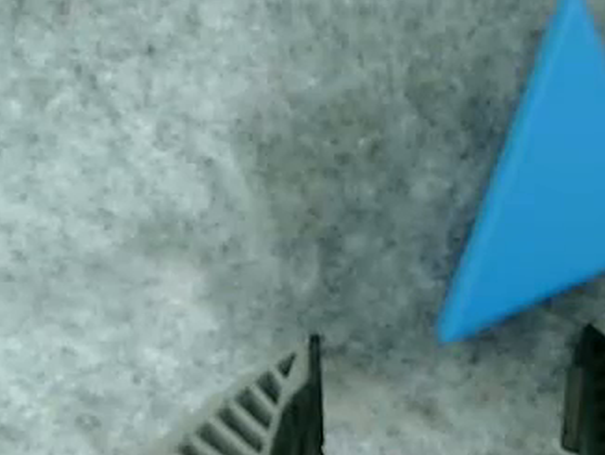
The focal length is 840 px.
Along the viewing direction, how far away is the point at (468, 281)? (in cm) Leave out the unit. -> 10.8
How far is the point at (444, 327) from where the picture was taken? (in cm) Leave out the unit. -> 11.2
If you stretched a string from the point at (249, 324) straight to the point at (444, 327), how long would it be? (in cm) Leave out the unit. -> 2.8
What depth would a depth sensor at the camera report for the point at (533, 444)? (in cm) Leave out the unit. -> 12.3
